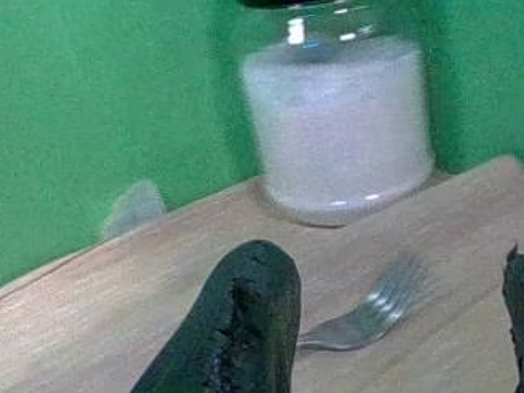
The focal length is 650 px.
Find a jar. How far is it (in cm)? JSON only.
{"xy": [325, 34], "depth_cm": 34.6}
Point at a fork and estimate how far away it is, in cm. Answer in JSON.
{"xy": [393, 297], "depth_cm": 31.5}
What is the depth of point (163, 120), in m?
0.409
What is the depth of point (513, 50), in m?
0.361
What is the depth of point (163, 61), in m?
0.399
